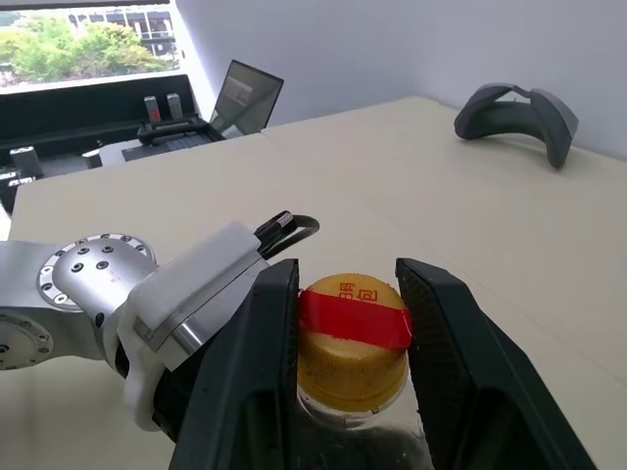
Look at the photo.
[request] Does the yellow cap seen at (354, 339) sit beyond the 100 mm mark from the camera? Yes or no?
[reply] no
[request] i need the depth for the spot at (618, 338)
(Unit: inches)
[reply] 11.8 in or so.
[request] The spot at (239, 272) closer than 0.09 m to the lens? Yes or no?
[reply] no
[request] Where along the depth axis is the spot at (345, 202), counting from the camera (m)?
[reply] 0.499 m from the camera.
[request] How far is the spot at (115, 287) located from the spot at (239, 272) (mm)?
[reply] Somewhere around 89 mm.
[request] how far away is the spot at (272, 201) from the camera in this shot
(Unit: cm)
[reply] Estimated at 51.0 cm.
